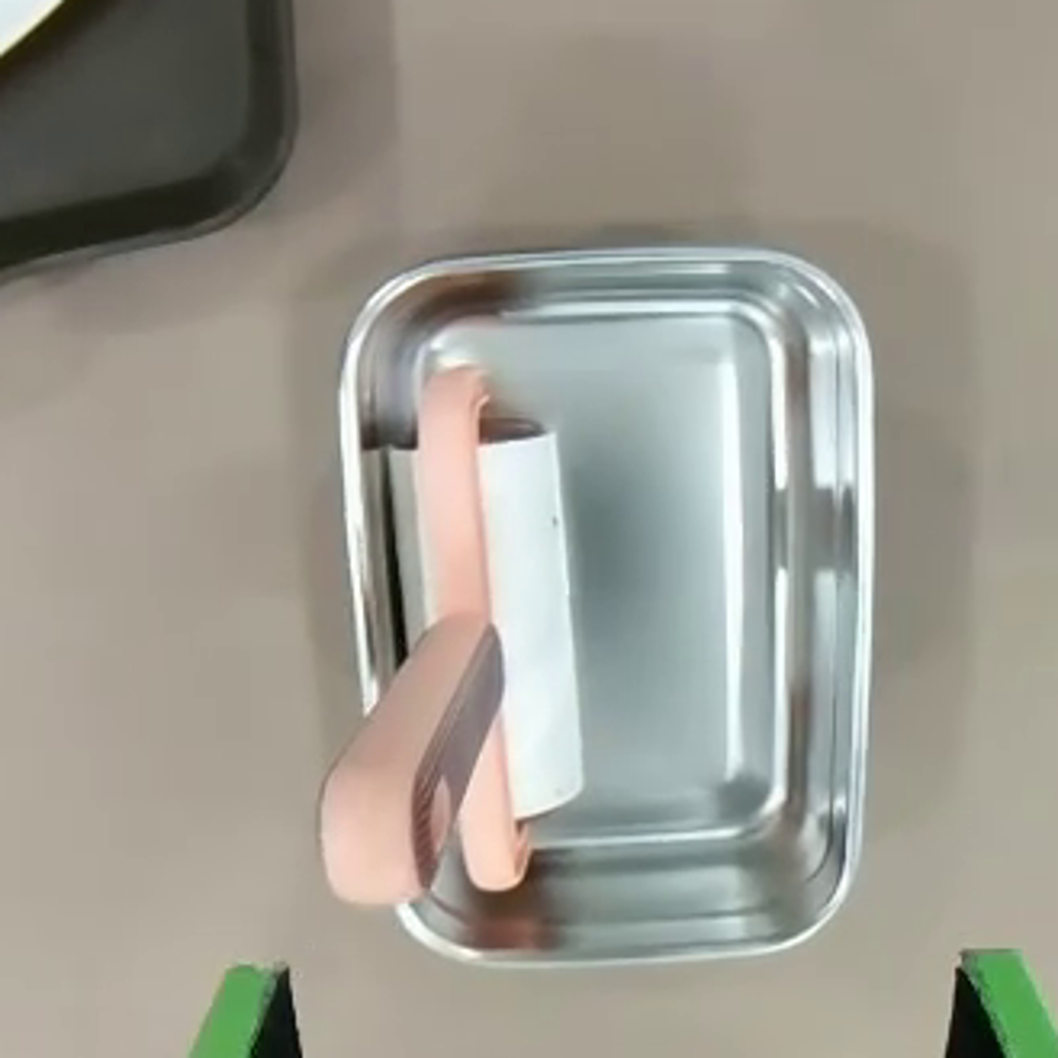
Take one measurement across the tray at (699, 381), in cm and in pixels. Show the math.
True size ≈ 18.4 cm
Edges: (602, 253), (620, 960)
Size in pixels = √((620 − 602)² + (960 − 253)²) = 707 px
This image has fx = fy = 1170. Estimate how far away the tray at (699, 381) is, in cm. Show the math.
Depth = focal length × true size ÷ size in pixels = 1170 × 18.4 ÷ 707 = 30.4 cm
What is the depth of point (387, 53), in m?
0.30
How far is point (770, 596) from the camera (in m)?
0.34
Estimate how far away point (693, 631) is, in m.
0.34
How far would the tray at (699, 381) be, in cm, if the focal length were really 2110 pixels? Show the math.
Depth = focal length × true size ÷ size in pixels = 2110 × 18.4 ÷ 707 = 54.9 cm
